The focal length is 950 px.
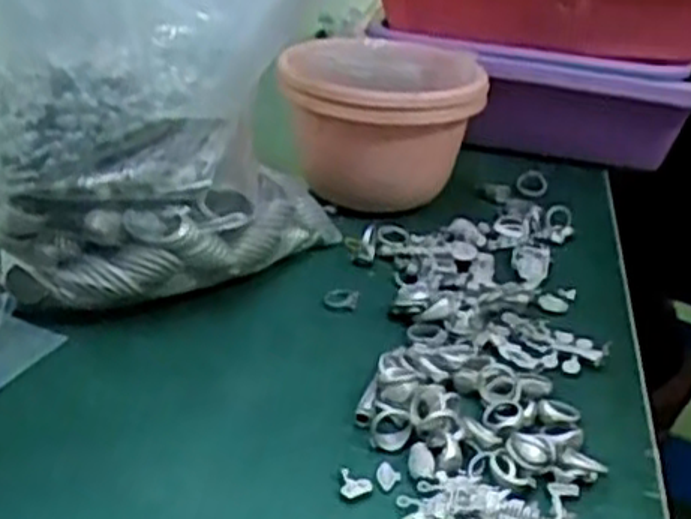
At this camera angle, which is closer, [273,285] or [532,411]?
[532,411]

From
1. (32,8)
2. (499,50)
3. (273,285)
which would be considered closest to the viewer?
(32,8)

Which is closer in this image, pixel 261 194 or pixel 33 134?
pixel 33 134

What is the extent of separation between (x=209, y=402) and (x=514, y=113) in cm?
36.2

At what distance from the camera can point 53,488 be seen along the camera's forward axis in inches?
16.99

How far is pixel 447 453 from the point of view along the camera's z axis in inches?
17.62

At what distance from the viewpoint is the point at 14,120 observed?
48.1 centimetres

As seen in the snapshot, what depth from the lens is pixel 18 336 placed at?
538mm

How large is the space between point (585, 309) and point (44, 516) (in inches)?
13.08

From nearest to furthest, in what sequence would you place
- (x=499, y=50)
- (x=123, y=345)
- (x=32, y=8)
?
(x=32, y=8) → (x=123, y=345) → (x=499, y=50)

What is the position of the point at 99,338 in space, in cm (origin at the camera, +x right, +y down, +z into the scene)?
(-13.9, 4.5, 54.2)

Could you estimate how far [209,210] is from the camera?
53.4 cm

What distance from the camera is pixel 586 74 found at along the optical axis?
678 mm

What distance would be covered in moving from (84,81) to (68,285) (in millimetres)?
114

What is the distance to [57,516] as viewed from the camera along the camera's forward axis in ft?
1.363

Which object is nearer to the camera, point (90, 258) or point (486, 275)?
point (90, 258)

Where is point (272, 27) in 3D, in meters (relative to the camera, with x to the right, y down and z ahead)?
(-0.042, -0.133, 0.547)

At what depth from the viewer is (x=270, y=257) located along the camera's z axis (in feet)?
1.937

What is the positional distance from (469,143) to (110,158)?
1.129ft

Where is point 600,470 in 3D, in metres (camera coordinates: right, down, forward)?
(0.122, 0.101, 0.448)

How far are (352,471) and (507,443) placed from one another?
75 millimetres

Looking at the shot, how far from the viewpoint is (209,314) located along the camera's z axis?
1.840ft

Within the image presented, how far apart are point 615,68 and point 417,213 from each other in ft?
0.572
